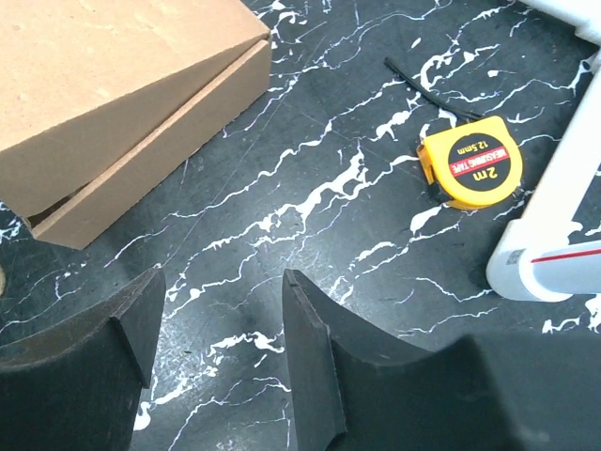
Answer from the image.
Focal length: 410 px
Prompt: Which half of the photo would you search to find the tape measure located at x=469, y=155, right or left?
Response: Right.

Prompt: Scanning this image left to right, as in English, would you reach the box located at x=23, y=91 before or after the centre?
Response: Before.

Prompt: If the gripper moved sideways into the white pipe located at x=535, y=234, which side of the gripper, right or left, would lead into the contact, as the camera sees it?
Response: Right.

